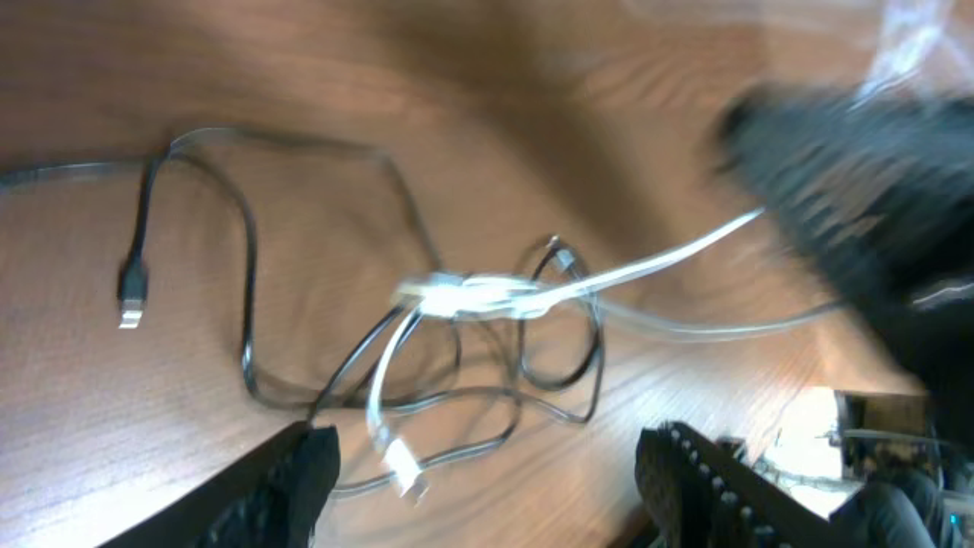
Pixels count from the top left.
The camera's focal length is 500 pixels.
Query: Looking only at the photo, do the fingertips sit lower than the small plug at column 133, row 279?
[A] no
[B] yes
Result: [B]
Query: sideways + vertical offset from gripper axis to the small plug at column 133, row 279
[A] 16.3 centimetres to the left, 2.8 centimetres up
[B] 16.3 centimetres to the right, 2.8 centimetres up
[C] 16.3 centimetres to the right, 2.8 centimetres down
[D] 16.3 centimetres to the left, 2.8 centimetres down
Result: [D]
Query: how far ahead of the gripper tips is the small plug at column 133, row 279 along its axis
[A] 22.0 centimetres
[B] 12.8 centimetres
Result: [B]
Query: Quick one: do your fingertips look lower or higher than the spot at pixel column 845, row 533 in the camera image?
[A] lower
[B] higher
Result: [B]
